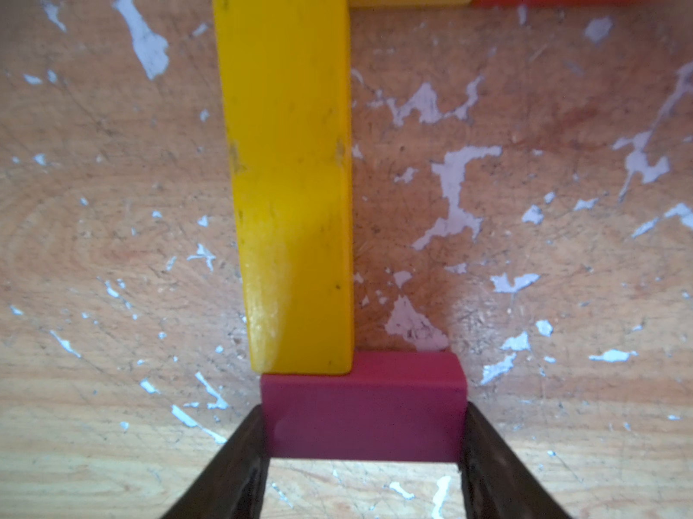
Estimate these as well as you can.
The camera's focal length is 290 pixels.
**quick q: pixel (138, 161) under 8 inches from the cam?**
yes

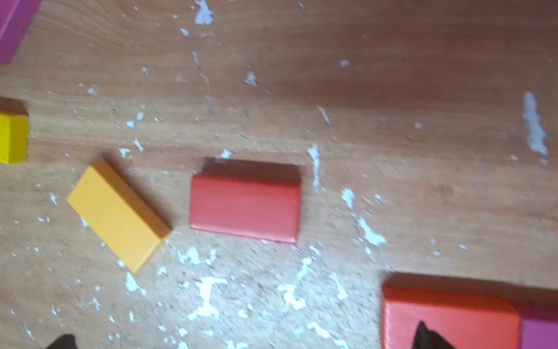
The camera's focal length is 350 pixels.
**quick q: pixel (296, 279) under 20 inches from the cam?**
yes

